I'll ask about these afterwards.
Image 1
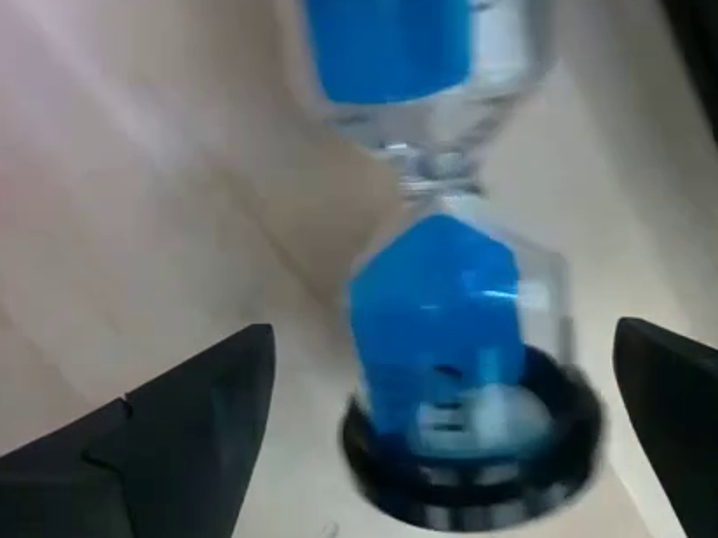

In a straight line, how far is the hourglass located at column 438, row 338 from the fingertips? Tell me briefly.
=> I estimate 29mm.
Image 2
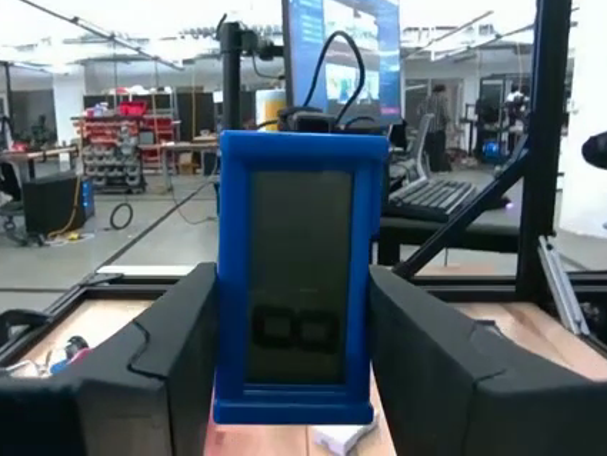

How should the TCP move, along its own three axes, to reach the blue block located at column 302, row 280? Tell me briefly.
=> Travel 2mm to the right, 7mm up and 10mm back.
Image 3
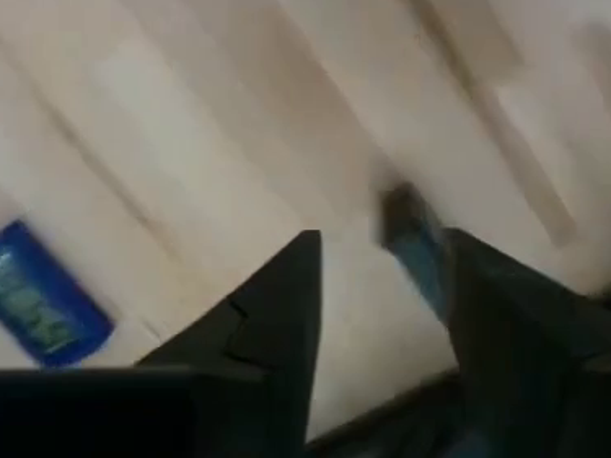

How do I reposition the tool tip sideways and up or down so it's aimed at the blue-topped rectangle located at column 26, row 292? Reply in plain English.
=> 140mm to the left and 70mm down to line up with the blue-topped rectangle located at column 26, row 292.
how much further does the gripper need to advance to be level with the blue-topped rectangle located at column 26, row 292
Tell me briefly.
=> Roughly 90mm ahead of the tips.
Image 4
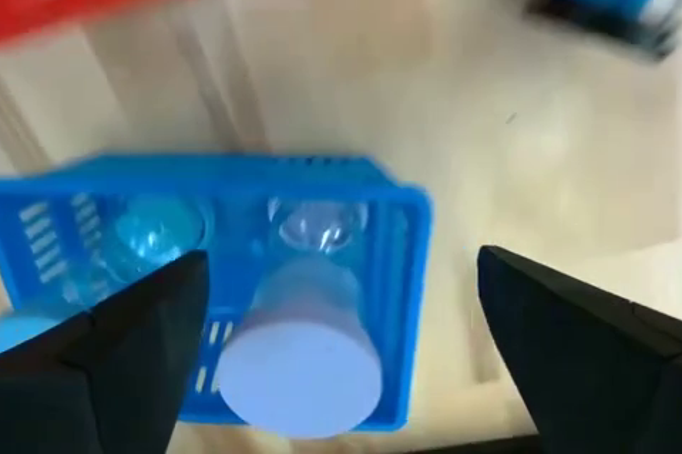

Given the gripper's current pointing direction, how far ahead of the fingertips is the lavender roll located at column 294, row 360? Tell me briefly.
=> 7mm more.
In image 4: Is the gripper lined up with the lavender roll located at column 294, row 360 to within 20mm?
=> No.
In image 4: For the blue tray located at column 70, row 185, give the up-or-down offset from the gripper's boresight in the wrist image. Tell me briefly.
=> Shift 5mm up to line up.
